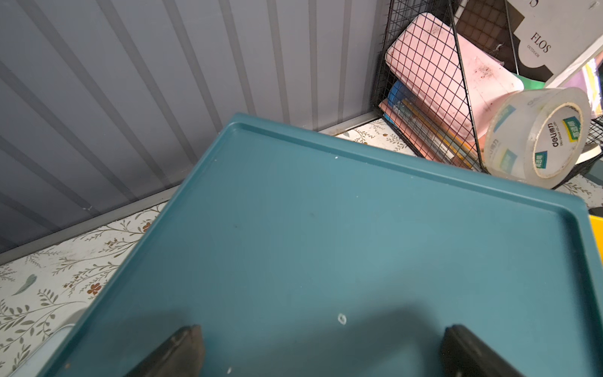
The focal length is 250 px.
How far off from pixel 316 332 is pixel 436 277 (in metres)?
0.056

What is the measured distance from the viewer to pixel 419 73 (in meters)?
0.377

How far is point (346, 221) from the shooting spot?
0.414 feet

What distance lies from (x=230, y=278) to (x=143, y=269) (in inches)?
1.56

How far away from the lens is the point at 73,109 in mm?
320

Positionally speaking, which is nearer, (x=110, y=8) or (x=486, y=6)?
(x=110, y=8)

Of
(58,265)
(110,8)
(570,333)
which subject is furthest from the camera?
(58,265)

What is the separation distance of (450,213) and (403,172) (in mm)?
31

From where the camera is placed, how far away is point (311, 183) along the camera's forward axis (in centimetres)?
14.1

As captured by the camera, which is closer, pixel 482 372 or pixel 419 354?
pixel 482 372

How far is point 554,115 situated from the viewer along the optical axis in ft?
0.940

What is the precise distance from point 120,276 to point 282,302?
0.071 meters

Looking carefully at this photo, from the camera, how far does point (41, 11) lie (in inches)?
9.98

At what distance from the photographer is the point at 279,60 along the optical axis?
376mm

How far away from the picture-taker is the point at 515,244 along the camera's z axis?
11.1cm

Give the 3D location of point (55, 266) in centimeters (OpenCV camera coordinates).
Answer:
(-33.6, 10.1, 36.8)

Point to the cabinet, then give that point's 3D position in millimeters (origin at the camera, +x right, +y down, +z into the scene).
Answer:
[348, 224], at (24, 17, 125)

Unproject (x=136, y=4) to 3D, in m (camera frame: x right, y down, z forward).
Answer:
(-0.167, -0.176, 0.274)
